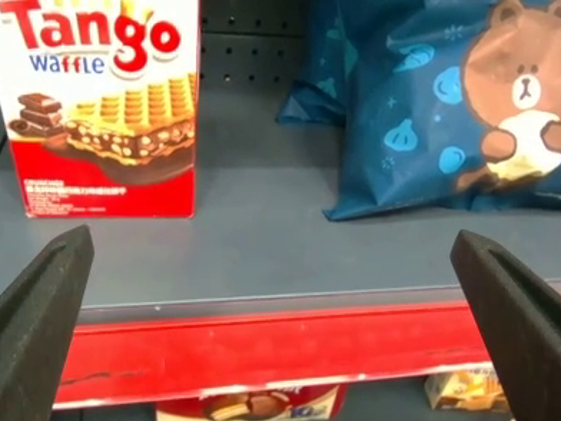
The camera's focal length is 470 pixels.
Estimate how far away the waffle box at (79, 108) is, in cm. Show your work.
Real size ≈ 9.5 cm
Edge pixels: (2, 108), (195, 108)
Size in the image = 195 − 2 = 193 px
Distance from the camera = focal length × real size / size in the image = 470 × 9.5 / 193 = 23.1 cm
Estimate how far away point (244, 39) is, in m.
0.447
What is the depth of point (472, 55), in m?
0.254
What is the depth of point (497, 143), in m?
0.262
